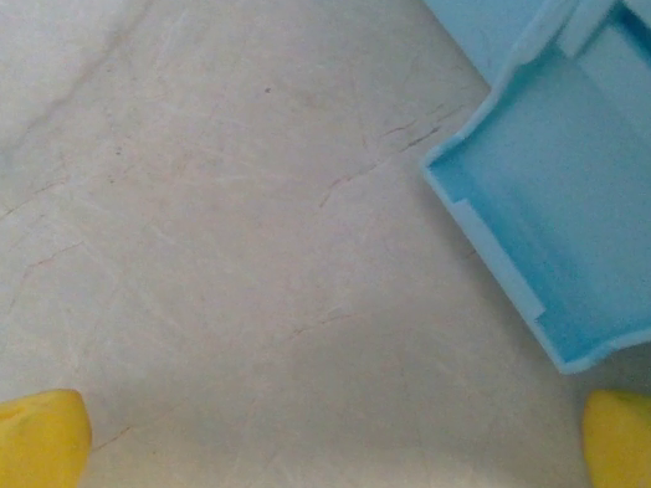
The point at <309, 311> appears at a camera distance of 10.2 centimeters.
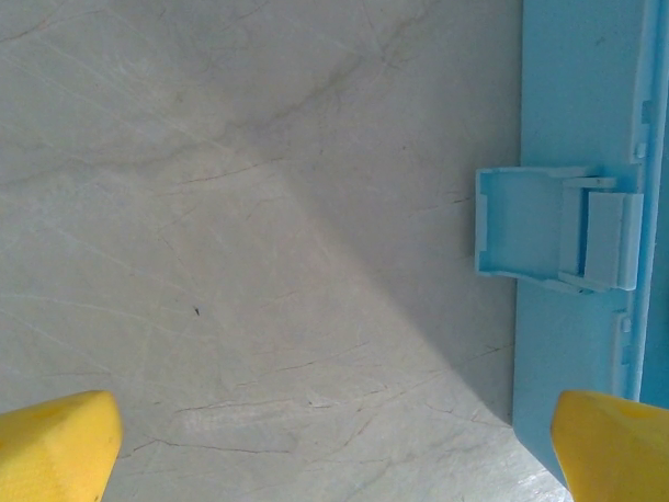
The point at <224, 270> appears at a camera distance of 17.9 centimeters.
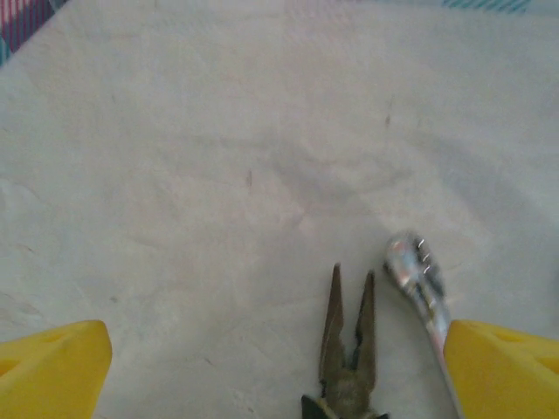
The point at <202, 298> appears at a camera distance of 17.2 centimeters.
